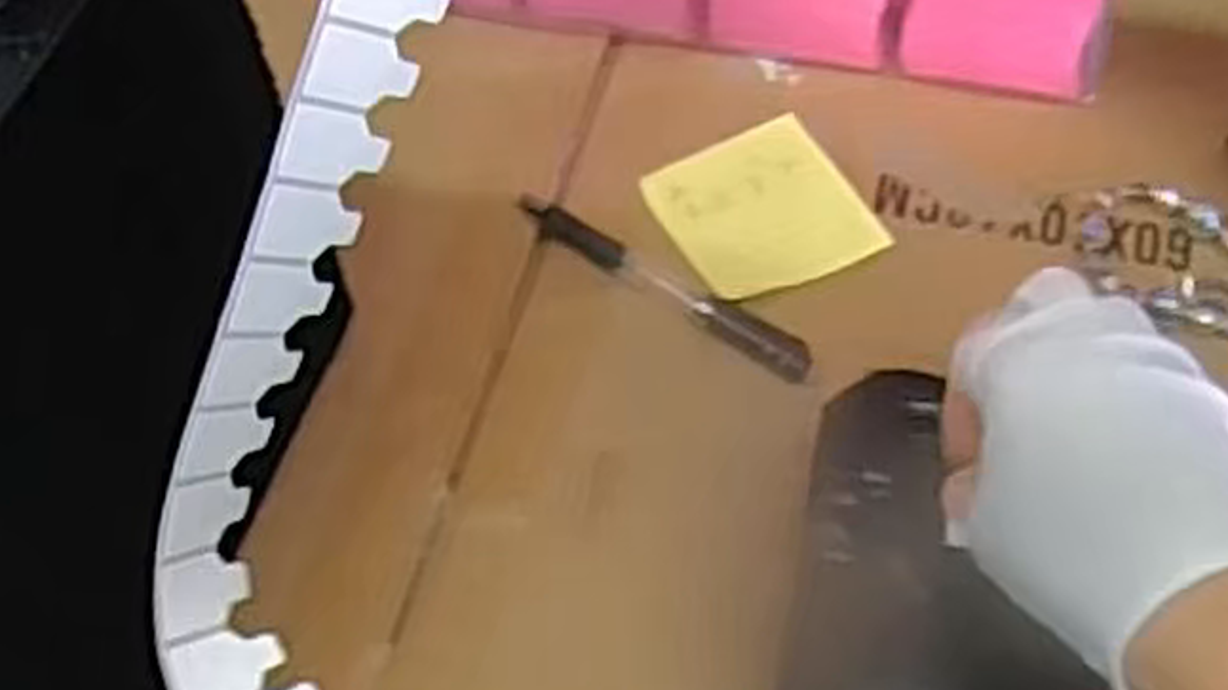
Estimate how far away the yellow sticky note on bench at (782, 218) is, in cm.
62.3
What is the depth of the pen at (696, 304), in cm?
59.7
